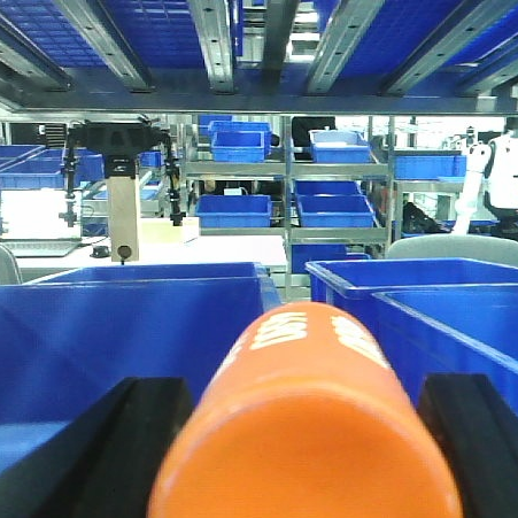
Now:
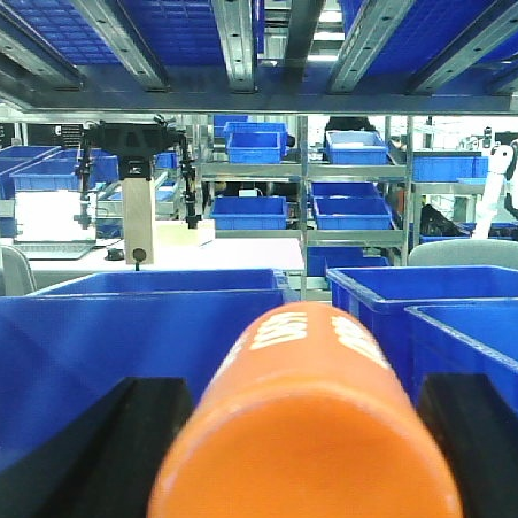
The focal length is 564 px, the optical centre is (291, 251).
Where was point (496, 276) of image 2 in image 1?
[466, 267]
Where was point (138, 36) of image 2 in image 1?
[123, 40]
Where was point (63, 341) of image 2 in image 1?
[55, 326]
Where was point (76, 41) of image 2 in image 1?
[63, 45]
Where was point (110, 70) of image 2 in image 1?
[96, 72]
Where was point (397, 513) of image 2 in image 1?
moved
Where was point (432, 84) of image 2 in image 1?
[402, 86]
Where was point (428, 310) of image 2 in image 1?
[395, 295]
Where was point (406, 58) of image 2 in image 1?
[377, 61]
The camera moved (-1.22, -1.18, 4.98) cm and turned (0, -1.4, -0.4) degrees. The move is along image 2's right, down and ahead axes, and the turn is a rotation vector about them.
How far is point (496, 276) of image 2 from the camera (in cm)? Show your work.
Match in image 1: (466, 267)
Lens distortion: small
Corrected for the turn = (466, 267) rotated by (0, 1.4, 0.4) degrees = (481, 268)
Disparity in x = 481 - 496 = -15 px
Pixels from centre = 481 - 291 = 190 px
Depth = (focal length * move right - pixels from centre * move ahead) / disparity = (564 * (-1.22) - 190 * 4.98) / (-15) = (-688.08 - 946.2) / (-15) = -1634.28 / (-15) = 109.0 cm
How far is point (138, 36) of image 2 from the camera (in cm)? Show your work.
Match in image 1: (123, 40)
Lens distortion: small
Corrected for the turn = (123, 40) rotated by (0, 1.4, 0.4) degrees = (139, 40)
Disparity in y = 40 - 36 = 4 px, too small to triangulate
Depth ~ 75.7 cm
